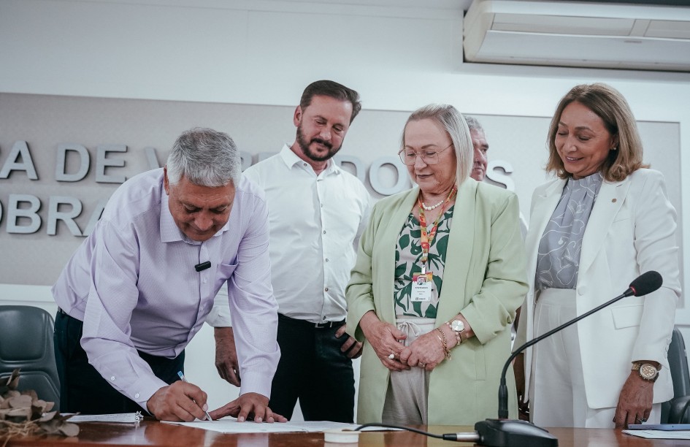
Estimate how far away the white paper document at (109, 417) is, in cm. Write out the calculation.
Opposite edges: (67, 420), (143, 417)
Actual size ≈ 18.9 cm
Size in pixels = √((143 - 67)² + (420 - 417)²) = 76 px
Focal length ≈ 680 px
Distance = focal length · actual size / size in pixels = 680 · 18.9 / 76 = 169.1 cm
